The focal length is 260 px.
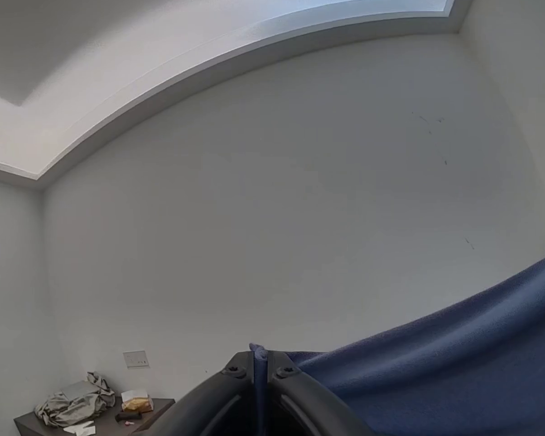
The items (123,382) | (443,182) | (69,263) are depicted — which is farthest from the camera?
(69,263)

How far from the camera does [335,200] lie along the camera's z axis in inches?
44.03

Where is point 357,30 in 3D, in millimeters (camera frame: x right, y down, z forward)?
(480, -1062, 1158)

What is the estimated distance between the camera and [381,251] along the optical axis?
1.043 metres

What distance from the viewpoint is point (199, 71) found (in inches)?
48.28

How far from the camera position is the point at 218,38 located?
1324 millimetres

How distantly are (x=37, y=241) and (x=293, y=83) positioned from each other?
208.6 centimetres

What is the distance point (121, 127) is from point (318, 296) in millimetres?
1510

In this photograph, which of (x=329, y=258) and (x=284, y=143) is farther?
(x=284, y=143)

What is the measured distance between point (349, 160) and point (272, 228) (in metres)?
0.471

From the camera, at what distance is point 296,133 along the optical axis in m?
1.208

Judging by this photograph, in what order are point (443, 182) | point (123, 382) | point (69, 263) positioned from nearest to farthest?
point (443, 182)
point (123, 382)
point (69, 263)

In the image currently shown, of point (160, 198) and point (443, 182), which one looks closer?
point (443, 182)

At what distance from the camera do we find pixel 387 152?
1108 millimetres

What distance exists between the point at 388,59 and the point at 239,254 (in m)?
1.328

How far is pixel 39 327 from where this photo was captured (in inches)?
46.69

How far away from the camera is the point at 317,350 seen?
1.019 metres

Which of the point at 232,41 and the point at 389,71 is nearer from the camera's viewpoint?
the point at 389,71

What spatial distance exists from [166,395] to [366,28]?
233.2 centimetres

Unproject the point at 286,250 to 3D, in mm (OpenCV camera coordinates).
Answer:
(64, 141, 1123)

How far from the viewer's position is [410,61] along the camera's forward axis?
1159 millimetres

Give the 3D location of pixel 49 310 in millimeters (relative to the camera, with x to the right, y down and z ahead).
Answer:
(-1637, 632, 1322)

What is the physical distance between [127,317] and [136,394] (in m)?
0.434
